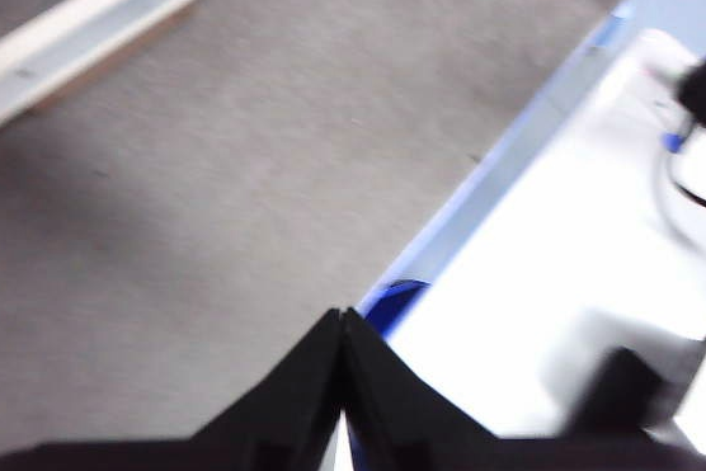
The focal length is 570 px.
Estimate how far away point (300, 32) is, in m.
0.453
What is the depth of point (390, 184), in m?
0.429
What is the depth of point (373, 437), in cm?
8.5
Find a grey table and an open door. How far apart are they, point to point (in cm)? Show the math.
Grey table: at (244, 159), depth ≈ 40.9 cm
Open door: at (117, 0), depth ≈ 37.4 cm
Gap across the image ≈ 12.5 cm
Depth gap = 40.9 − 37.4 = 3.5 cm
Distance = √(gap across the image² + depth gap²) = √(12.5² + 3.5²) = 13.0 cm
